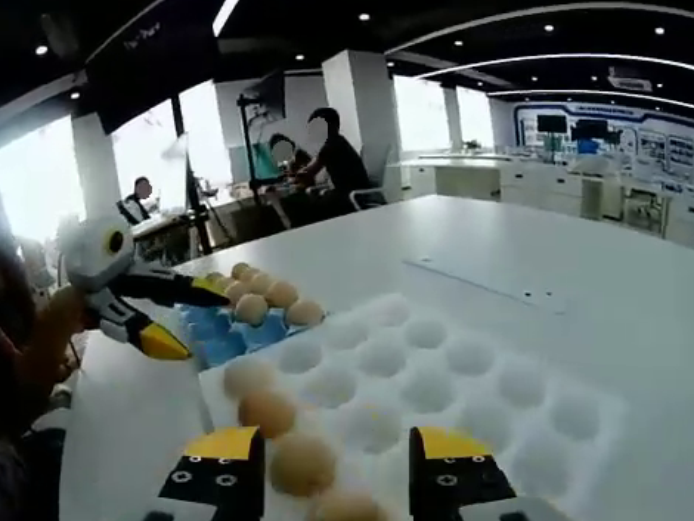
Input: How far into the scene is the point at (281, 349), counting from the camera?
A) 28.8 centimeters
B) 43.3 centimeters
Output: A)
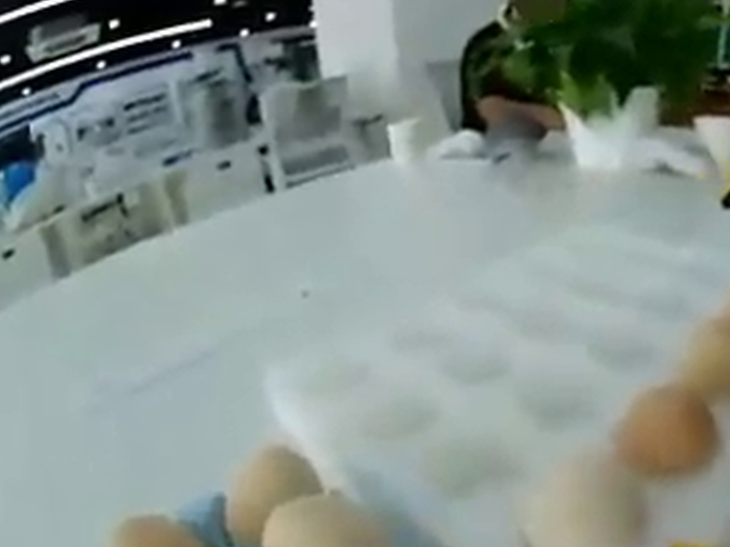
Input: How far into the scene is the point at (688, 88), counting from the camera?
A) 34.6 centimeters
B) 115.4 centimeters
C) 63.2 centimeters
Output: C)
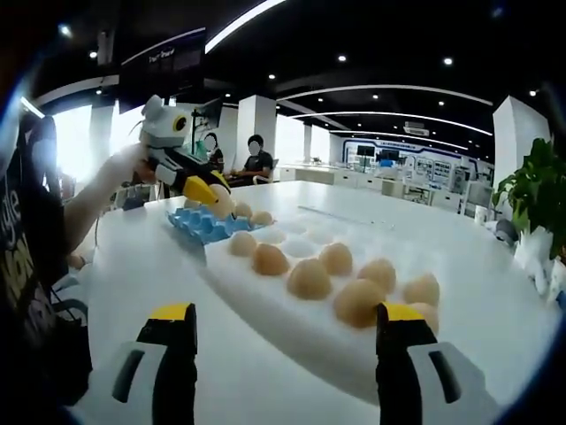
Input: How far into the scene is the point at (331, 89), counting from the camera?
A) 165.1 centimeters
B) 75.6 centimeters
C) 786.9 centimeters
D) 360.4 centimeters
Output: D)
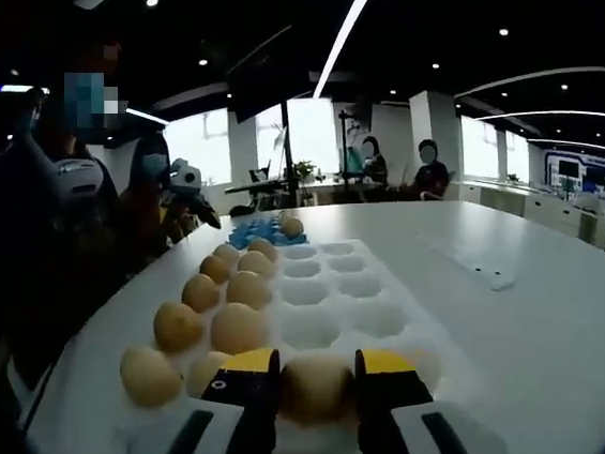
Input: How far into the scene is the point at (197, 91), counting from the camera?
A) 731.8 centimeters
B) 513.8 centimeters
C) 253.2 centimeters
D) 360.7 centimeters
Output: D)
